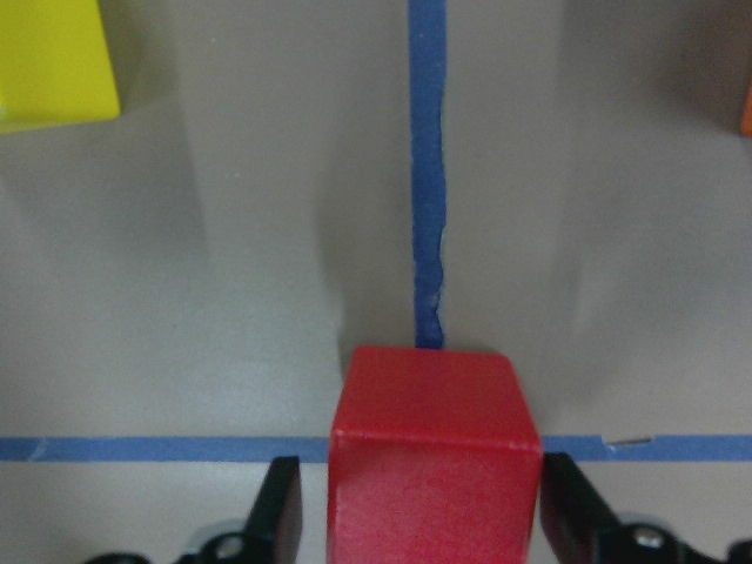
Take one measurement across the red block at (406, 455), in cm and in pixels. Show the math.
Physical size ≈ 4.7 cm
Endpoints: (330, 455), (541, 455)
Apparent size = 541 - 330 = 211 px
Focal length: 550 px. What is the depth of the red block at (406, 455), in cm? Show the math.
Depth = focal length * physical size / apparent size = 550 * 4.7 / 211 = 12.3 cm
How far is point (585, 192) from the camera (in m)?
0.152
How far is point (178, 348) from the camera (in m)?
0.176
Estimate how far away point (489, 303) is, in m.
0.164
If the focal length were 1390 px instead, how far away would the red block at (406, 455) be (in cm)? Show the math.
Depth = focal length * physical size / apparent size = 1390 * 4.7 / 211 = 31.0 cm
